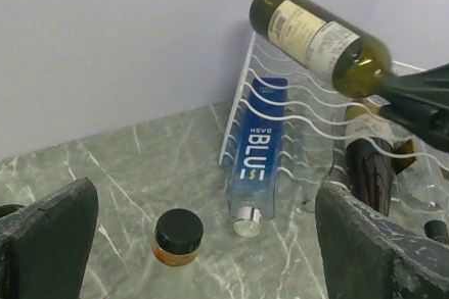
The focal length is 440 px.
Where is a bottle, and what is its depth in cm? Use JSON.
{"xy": [337, 50], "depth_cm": 48.7}
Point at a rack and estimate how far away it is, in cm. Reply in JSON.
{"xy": [312, 152], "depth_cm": 72.3}
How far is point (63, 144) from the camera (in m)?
0.634
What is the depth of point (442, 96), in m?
0.416
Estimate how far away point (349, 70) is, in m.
0.481
